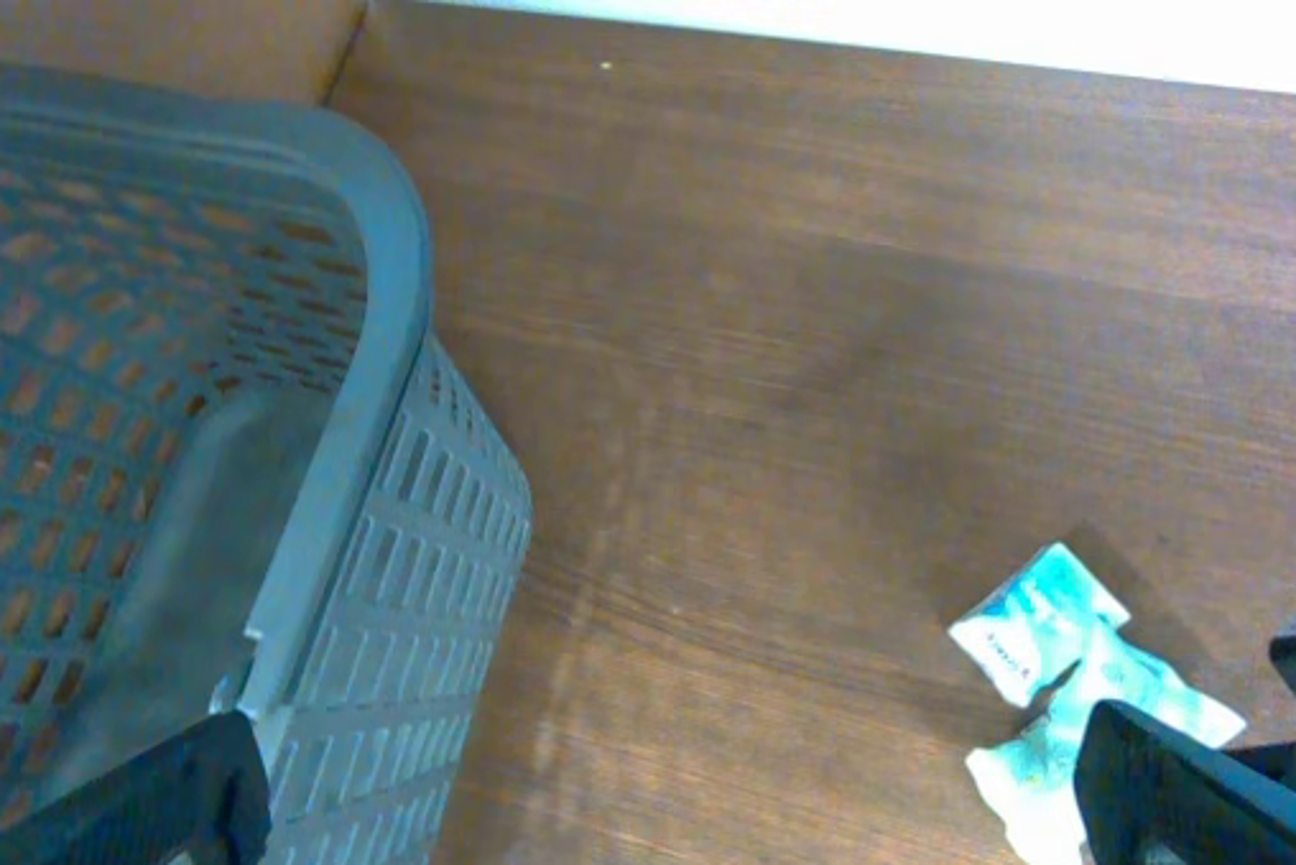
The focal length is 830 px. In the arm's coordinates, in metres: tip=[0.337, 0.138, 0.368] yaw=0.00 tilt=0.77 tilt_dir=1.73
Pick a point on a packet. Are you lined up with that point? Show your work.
Packet: at (1021, 634)
Spot straight below the gripper: (778, 726)
Gap right in the picture: about 0.125 m
Gap up in the picture: about 0.045 m
Picture right, in the arm's axes = (cos(yaw), sin(yaw)) = (cos(0.00), sin(0.00)) = (1.000, 0.000)
Picture up, in the arm's axes = (-sin(yaw), cos(yaw)) = (0.000, 1.000)
Move = gap right * picture right + gap up * picture up = 0.125 * (1.000, 0.000) + 0.045 * (0.000, 1.000) = (0.125, 0.045) m
New position = tip + move = (0.337, 0.138) + (0.125, 0.045) = (0.462, 0.183) m
Distance to move = sqrt(0.125^2 + 0.045^2) = 0.133 m
Lined up (within 0.02 m)? 0.133 >= 0.02, so no
